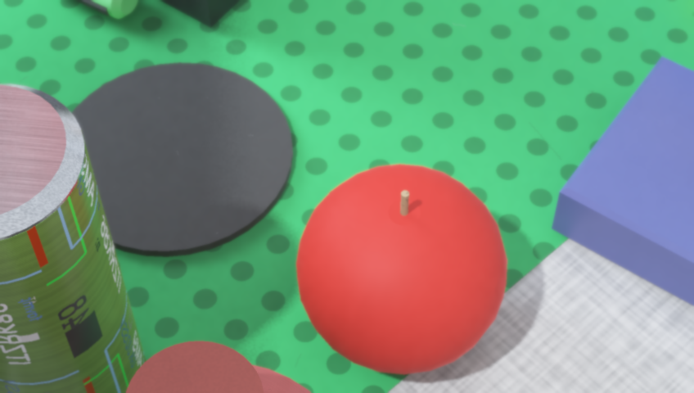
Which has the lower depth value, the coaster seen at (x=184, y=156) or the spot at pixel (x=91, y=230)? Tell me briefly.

The spot at pixel (x=91, y=230), by the look of it.

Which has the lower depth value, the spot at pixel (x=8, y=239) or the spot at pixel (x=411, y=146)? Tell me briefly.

The spot at pixel (x=8, y=239), by the look of it.

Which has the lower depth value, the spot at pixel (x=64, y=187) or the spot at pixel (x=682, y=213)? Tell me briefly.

The spot at pixel (x=64, y=187), by the look of it.

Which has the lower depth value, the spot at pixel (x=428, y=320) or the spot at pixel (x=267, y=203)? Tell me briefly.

The spot at pixel (x=428, y=320), by the look of it.

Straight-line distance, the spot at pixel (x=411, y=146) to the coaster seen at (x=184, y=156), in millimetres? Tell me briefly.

Approximately 89 mm.

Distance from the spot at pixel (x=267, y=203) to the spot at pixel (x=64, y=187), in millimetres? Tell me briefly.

Around 160 mm.

